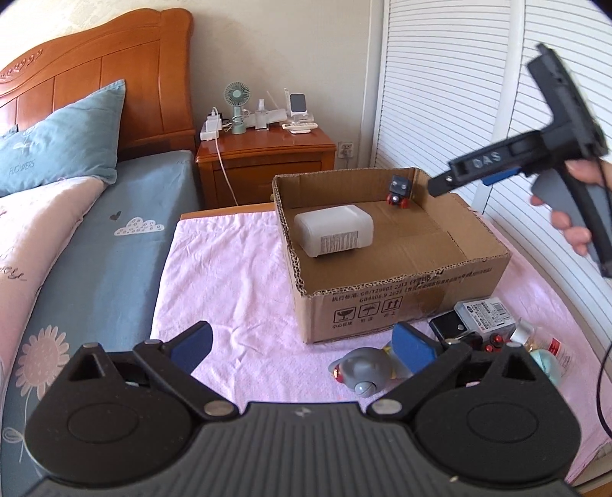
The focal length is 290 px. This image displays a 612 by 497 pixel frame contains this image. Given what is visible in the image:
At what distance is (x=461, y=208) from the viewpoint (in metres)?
0.347

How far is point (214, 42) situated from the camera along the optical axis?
2.907 ft

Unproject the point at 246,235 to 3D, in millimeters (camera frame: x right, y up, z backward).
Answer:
(-81, 31, -414)

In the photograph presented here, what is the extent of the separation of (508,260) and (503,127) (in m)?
0.488

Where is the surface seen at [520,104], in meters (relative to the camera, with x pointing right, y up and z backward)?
(0.514, 0.358, -0.446)

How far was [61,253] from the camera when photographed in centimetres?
49.6

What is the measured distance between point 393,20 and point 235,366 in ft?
4.417

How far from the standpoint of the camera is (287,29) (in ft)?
3.031

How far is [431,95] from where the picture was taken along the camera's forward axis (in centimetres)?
81.0

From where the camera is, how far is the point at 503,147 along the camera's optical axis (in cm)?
15.9

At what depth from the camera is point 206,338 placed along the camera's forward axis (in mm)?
129

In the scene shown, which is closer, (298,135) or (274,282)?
(274,282)

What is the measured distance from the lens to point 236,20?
847mm

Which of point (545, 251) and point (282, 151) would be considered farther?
point (282, 151)

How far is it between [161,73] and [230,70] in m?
0.309

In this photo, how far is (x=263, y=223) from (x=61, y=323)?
0.409 metres

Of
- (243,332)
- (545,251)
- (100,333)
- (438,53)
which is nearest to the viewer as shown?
(243,332)

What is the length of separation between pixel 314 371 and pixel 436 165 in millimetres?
903

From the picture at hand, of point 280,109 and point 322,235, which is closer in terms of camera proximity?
point 322,235

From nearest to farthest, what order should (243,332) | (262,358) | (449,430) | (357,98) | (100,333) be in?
(449,430), (262,358), (243,332), (100,333), (357,98)

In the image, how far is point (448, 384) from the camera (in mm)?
71

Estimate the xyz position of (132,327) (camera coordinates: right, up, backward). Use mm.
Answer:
(-263, -112, -379)

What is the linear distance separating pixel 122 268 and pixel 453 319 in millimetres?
558
